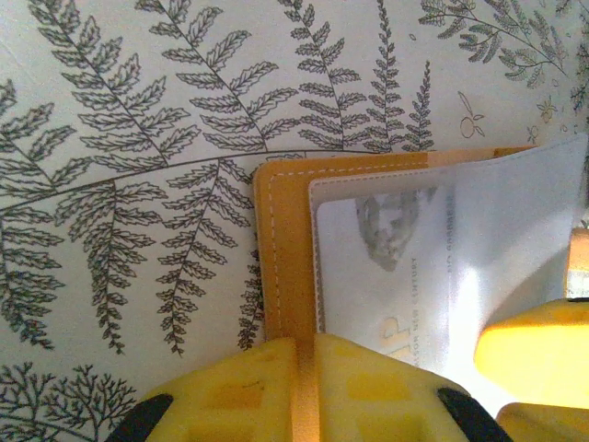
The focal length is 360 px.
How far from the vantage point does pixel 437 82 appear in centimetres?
12.4

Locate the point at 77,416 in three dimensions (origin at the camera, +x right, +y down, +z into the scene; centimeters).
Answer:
(-4.4, 3.9, 7.1)

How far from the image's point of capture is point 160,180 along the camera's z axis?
0.08 metres

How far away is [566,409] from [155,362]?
0.288 feet

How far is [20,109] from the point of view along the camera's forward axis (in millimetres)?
64

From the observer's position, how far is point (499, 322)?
131 mm

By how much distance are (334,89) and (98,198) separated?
0.07 meters

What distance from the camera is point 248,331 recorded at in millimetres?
90

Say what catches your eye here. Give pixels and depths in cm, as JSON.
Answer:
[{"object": "tabletop", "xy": [110, 184], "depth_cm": 7.2}]

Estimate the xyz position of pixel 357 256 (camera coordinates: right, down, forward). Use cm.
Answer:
(1.6, 1.0, 9.8)

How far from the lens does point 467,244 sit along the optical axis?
12.2 cm

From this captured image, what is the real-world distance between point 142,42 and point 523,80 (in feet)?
0.51

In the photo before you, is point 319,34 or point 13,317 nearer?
point 13,317

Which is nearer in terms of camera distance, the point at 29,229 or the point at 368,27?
the point at 29,229

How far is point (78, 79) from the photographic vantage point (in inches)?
2.69

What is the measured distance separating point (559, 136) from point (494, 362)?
0.395 feet

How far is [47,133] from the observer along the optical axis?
0.07 metres

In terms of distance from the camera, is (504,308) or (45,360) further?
(504,308)
